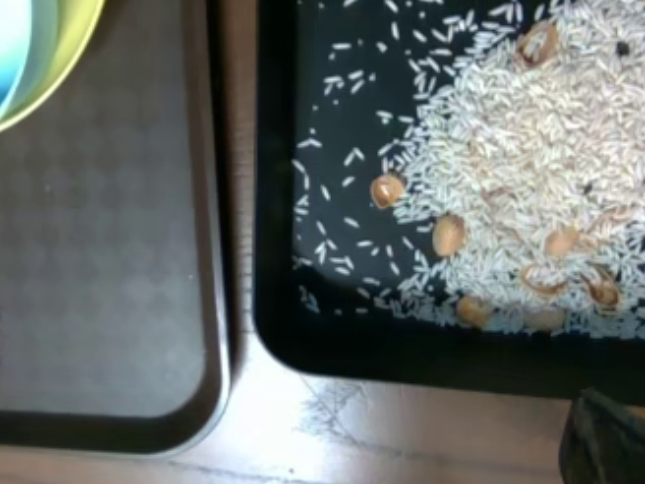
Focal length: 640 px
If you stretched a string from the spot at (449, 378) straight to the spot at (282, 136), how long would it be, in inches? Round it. 5 in
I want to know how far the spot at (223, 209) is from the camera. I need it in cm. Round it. 28 cm
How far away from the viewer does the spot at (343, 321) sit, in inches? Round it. 11 in
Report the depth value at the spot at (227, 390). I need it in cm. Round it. 29 cm
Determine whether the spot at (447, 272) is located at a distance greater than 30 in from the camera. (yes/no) No
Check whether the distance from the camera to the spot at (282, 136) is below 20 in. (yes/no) Yes
